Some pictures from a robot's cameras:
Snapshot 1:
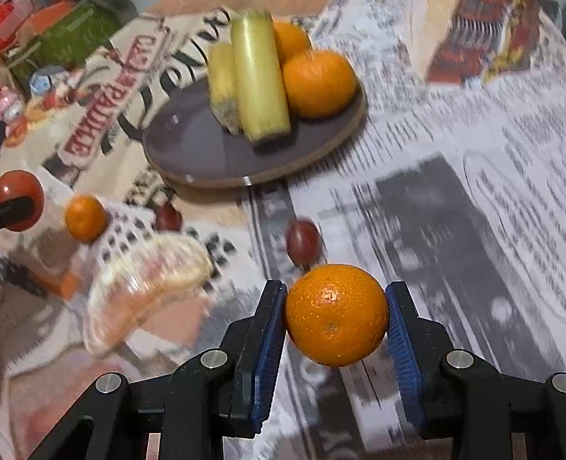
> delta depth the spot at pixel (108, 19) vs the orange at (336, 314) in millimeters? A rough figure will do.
1228 mm
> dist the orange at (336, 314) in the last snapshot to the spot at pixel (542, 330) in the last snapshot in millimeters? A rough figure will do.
130 mm
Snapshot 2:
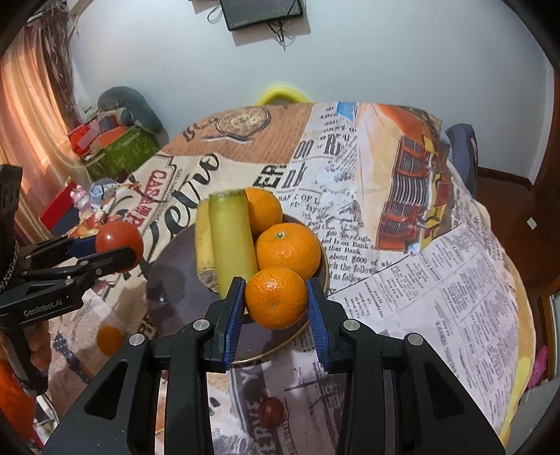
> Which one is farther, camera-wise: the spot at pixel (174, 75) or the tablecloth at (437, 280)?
The spot at pixel (174, 75)
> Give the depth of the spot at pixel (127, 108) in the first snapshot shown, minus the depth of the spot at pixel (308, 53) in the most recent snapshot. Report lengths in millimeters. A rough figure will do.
-465 mm
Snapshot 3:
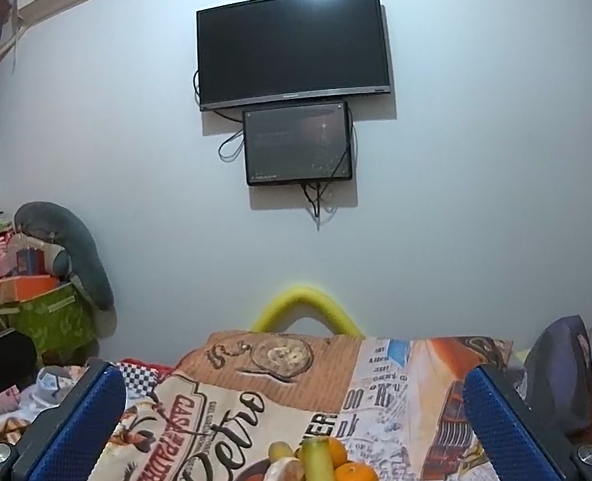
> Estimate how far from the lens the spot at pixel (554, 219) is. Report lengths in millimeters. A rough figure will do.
1404 mm
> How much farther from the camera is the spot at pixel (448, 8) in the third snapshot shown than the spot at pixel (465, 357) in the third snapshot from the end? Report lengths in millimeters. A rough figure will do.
1278 mm
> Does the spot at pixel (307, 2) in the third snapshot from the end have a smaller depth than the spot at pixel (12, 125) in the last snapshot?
Yes
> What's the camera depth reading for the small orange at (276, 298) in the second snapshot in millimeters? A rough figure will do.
108 mm
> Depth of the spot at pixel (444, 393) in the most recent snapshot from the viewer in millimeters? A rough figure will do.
639 mm
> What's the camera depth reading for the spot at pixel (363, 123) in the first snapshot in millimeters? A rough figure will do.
269 mm
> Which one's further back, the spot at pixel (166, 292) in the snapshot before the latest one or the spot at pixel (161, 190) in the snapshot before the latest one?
The spot at pixel (161, 190) in the snapshot before the latest one
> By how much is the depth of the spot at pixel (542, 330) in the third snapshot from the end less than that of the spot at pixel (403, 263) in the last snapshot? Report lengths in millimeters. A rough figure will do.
1388 mm
